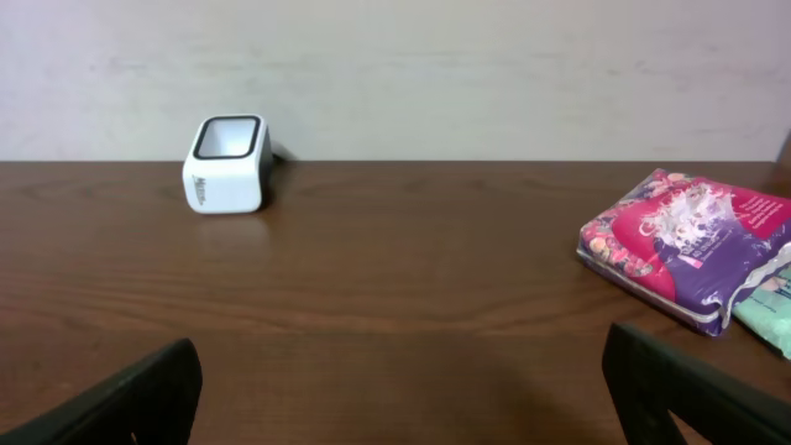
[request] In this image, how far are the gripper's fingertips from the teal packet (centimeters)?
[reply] 35.4
